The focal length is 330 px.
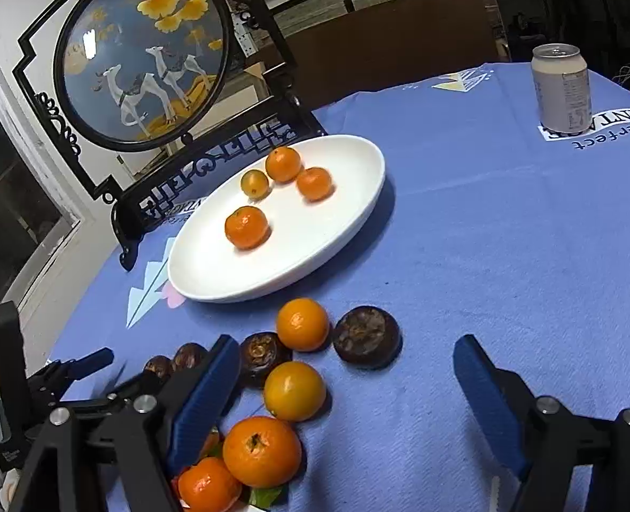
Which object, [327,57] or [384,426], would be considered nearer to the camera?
[384,426]

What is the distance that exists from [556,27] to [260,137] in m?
2.35

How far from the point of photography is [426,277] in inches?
8.79

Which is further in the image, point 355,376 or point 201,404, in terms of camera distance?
point 355,376

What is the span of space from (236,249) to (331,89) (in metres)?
0.98

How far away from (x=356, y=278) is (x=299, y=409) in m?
0.12

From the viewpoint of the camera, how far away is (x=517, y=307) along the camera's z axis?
17.2 cm

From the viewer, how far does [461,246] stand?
22.7 centimetres

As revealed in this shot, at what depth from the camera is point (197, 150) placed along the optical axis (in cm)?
47.8

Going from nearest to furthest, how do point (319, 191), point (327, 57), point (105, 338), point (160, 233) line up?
point (319, 191) → point (105, 338) → point (160, 233) → point (327, 57)

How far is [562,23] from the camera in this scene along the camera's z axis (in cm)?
131.4

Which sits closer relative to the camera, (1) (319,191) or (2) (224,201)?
(1) (319,191)

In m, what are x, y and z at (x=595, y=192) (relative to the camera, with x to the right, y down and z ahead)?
(0.225, -0.052, 0.190)

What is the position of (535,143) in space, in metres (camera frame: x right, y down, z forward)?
(0.225, -0.116, 0.267)

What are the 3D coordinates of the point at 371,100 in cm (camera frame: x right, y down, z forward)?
(9.4, -27.0, 51.7)

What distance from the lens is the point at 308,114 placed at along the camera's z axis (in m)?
0.45

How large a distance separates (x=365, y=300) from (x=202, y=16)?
0.44 metres

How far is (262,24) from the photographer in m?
0.39

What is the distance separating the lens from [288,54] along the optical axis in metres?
0.42

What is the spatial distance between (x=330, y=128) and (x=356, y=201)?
9.55 inches

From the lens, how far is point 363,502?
5.35 inches

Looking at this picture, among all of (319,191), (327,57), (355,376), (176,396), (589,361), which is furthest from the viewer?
(327,57)

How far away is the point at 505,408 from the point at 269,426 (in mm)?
130
